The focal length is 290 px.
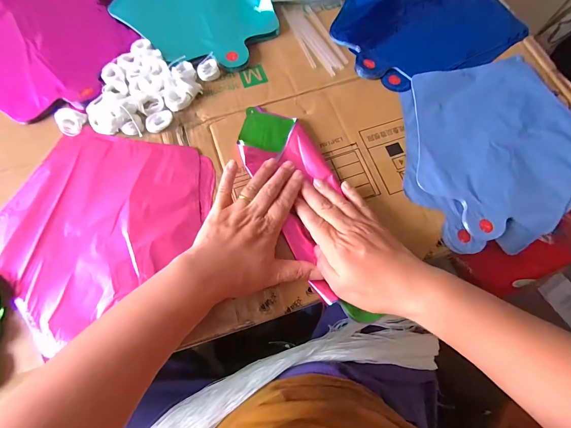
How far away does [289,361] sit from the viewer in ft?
1.387

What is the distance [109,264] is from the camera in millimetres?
303

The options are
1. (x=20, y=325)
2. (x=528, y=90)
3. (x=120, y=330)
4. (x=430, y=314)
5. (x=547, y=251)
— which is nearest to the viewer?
(x=120, y=330)

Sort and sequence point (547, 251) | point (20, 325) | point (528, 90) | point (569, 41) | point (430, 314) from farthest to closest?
point (569, 41) > point (547, 251) > point (528, 90) > point (20, 325) > point (430, 314)

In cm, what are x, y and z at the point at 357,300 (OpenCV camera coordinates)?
(6.5, 7.8, 26.3)

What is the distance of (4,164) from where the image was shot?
35.3cm

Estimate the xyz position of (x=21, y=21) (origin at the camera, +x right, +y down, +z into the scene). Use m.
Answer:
(-0.388, -0.284, 0.429)

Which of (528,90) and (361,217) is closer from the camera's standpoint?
(361,217)

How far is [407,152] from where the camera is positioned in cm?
35.8

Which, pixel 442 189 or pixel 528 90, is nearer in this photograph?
pixel 442 189

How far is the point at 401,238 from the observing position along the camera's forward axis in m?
0.333

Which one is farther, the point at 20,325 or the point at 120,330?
the point at 20,325

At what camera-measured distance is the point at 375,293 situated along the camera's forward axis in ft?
0.842

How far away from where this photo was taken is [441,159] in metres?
0.349

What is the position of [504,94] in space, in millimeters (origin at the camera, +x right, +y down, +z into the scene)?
(289, -158, 386)

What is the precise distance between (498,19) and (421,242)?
14.84 inches

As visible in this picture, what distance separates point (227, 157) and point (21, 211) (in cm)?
23.5

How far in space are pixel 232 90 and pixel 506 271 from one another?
0.631m

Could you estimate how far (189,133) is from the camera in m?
0.364

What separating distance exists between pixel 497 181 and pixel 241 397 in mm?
429

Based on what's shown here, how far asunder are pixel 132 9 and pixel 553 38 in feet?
4.399

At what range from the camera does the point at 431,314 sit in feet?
0.795

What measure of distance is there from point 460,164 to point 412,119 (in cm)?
8.1
